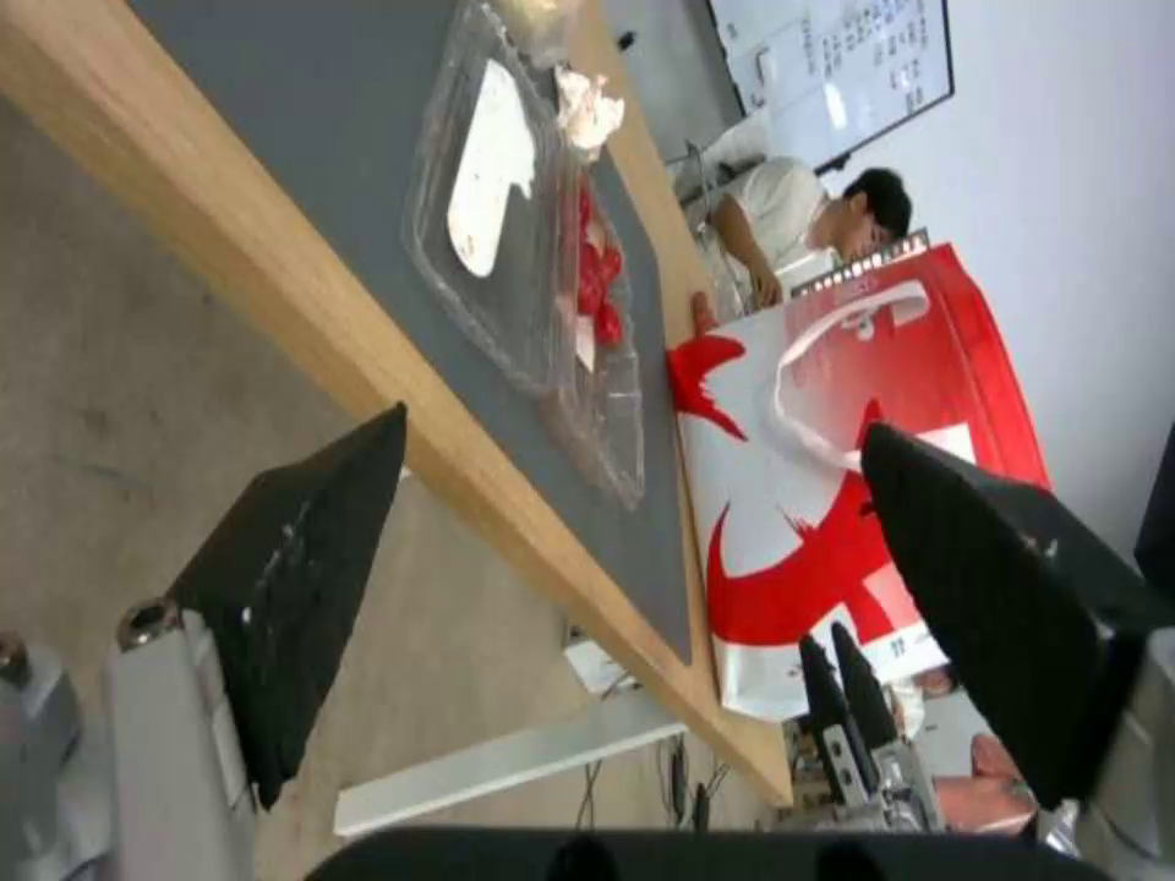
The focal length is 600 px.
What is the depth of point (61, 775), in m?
0.065
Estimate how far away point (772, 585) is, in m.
0.500
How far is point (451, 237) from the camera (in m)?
0.304
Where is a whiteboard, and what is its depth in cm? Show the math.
Position in the image: (839, 71)
Endpoints: (734, 84), (952, 84)
Apparent span = 952 - 734 = 218 px
Actual span ≈ 103.8 cm
Depth = focal length · actual span / apparent span = 600 · 103.8 / 218 = 285.7 cm
